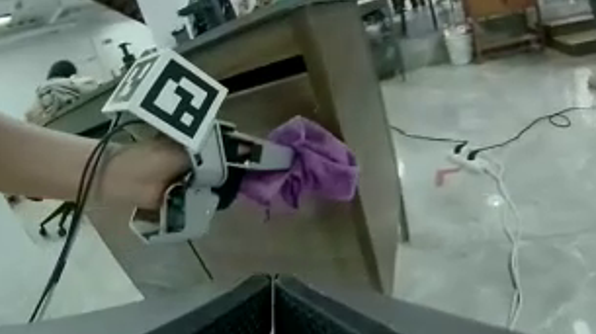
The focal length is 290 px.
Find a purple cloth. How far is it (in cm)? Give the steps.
Position in the image: (323, 168)
Edges: (287, 208), (328, 134)
Size in the image = √((328 - 287)² + (208 - 134)²) = 85 px
True size ≈ 10.1 cm
Distance = focal length · true size / size in the image = 290 · 10.1 / 85 = 34.5 cm
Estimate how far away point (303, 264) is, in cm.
48.5
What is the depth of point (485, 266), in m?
0.654
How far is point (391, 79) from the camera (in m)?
2.667
